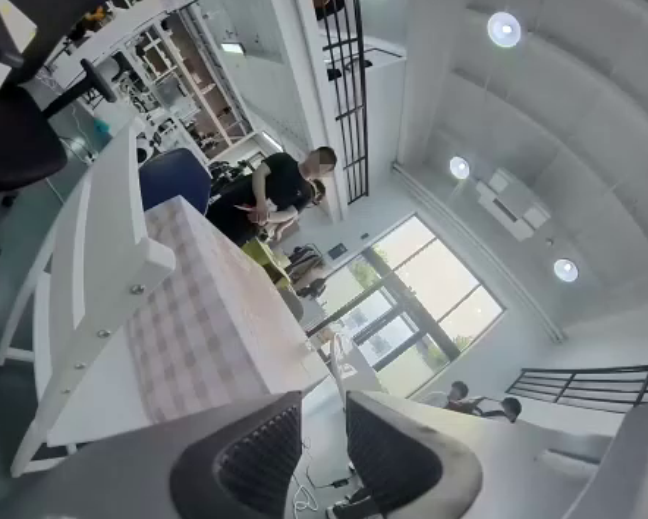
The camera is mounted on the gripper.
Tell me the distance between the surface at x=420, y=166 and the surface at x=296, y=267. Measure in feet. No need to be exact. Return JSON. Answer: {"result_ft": 14}
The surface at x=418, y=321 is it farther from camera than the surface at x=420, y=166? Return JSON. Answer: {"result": false}
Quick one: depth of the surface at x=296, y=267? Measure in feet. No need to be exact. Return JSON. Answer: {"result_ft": 16}
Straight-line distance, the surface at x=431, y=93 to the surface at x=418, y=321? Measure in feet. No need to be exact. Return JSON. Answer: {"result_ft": 17}
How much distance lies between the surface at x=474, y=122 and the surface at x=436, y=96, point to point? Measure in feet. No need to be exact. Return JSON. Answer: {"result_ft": 3}
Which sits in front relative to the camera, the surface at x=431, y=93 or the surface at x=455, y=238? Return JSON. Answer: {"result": "surface at x=431, y=93"}
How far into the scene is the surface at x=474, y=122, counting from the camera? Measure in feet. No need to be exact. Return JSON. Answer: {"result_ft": 12}
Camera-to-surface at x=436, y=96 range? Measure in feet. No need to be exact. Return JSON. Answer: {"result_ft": 13}
